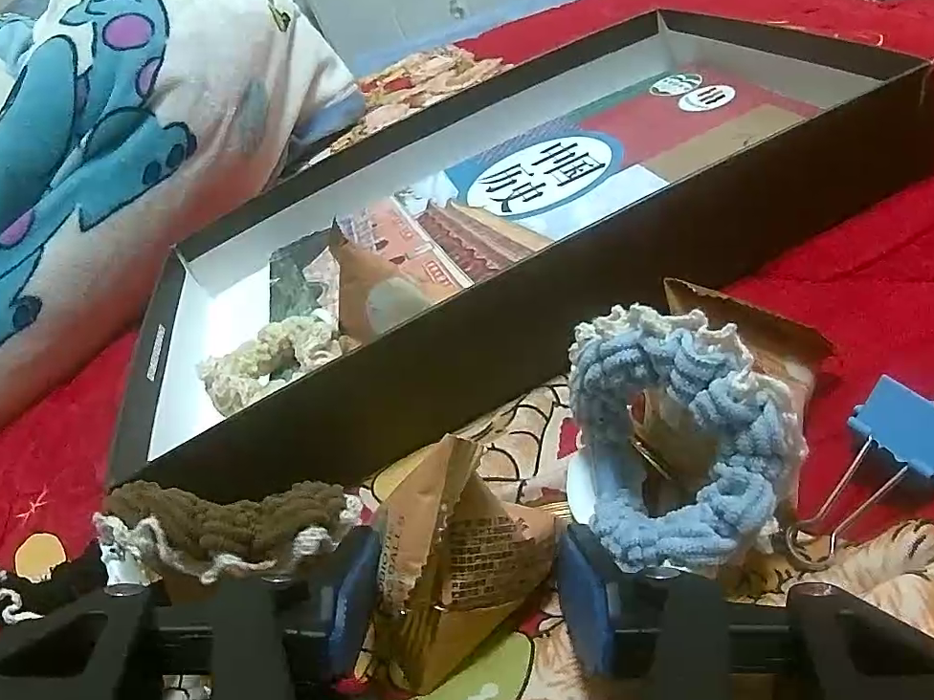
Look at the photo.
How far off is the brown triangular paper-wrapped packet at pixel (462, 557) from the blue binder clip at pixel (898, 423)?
9.7 cm
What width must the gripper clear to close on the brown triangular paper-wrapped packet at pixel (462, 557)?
3.4 cm
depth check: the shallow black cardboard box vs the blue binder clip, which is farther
The shallow black cardboard box
